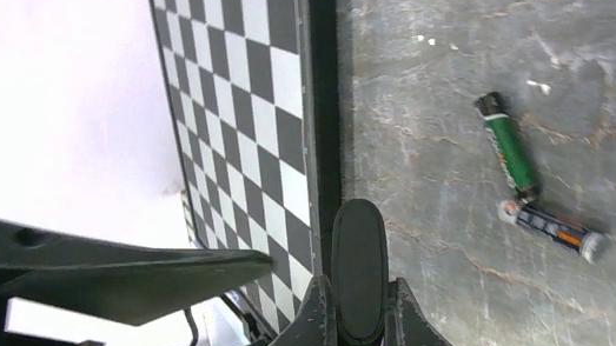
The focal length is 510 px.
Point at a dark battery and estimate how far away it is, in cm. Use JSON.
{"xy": [580, 239], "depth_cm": 17.3}
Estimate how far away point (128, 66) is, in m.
0.58
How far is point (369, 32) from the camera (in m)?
0.25
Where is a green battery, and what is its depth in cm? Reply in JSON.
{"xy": [489, 105], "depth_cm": 18.9}
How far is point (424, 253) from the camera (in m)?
0.27
